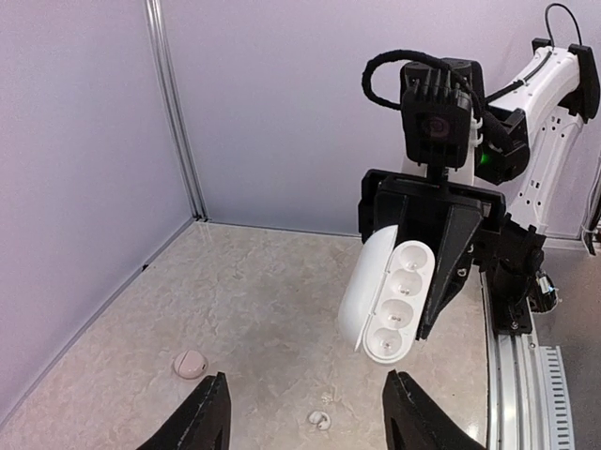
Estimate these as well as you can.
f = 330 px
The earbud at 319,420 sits 378 millimeters from the camera.
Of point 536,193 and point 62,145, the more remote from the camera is point 62,145.
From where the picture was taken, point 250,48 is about 649 millimeters away.
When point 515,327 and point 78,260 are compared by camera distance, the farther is point 78,260.
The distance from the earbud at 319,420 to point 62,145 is 641 millimeters.
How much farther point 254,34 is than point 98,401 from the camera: 224 millimeters.
